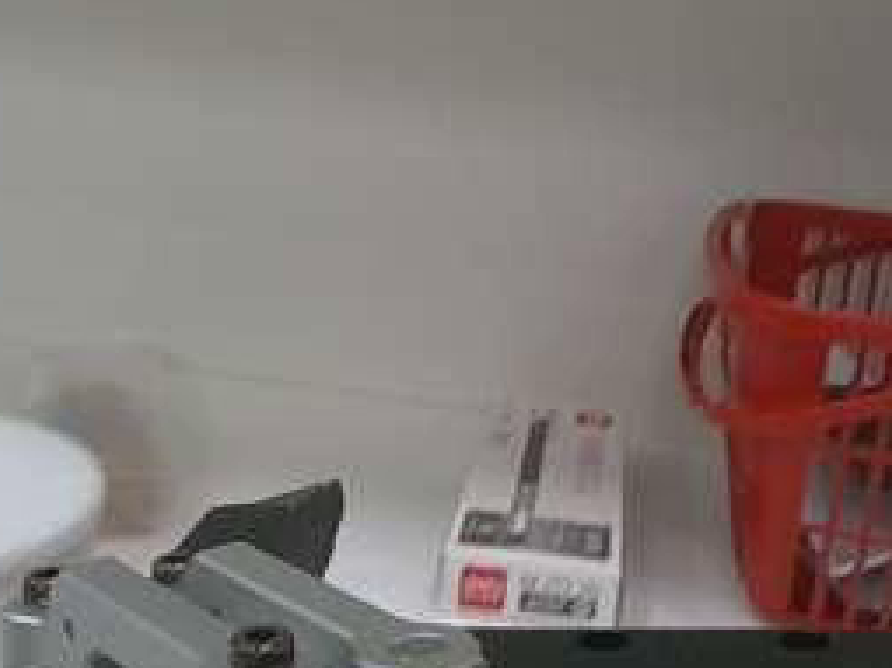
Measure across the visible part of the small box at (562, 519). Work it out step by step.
True size ≈ 5.9 cm
Edge pixels: (452, 519), (624, 519)
Size in the image = 624 - 452 = 172 px
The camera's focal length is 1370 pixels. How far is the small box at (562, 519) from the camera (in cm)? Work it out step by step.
Distance = focal length * true size / size in the image = 1370 * 5.9 / 172 = 47.0 cm
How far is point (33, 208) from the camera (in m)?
0.62
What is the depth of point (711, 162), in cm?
58.9
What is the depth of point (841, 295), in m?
0.58
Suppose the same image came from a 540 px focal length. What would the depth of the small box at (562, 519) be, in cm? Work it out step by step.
Distance = focal length * true size / size in the image = 540 * 5.9 / 172 = 18.5 cm
